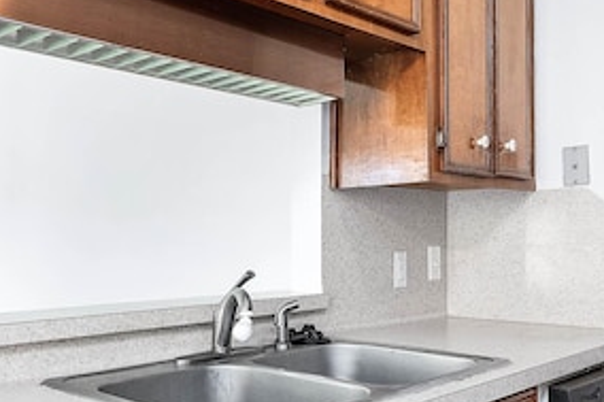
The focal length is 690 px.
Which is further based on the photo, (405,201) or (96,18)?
(405,201)

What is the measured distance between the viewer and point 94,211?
10.9ft

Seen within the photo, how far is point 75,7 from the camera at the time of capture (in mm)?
1242

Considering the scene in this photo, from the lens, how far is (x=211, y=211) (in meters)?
2.59

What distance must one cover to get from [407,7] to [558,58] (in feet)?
2.49

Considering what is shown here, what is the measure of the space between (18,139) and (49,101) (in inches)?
15.8

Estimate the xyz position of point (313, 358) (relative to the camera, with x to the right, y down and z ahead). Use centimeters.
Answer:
(3, 40, 171)

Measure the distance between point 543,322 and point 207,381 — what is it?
4.05ft

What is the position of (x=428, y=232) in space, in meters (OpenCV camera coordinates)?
(0.42, 0.11, 2.37)

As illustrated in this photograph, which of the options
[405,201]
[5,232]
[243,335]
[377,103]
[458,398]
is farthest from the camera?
[5,232]

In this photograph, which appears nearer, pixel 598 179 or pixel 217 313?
pixel 217 313

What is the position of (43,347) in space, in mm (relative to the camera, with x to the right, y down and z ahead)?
(-509, 289, 1305)

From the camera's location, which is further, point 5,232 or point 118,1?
point 5,232

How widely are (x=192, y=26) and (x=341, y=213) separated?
76 centimetres

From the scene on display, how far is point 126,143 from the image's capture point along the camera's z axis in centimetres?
311

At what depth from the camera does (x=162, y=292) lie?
9.39ft

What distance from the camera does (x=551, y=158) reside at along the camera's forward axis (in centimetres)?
228

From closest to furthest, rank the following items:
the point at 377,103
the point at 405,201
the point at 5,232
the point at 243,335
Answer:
1. the point at 243,335
2. the point at 377,103
3. the point at 405,201
4. the point at 5,232

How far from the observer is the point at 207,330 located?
162cm

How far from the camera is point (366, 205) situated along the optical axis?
2.11 metres

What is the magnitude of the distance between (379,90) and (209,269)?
3.42 feet

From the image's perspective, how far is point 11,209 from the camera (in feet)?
13.1

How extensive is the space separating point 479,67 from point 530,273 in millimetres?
708
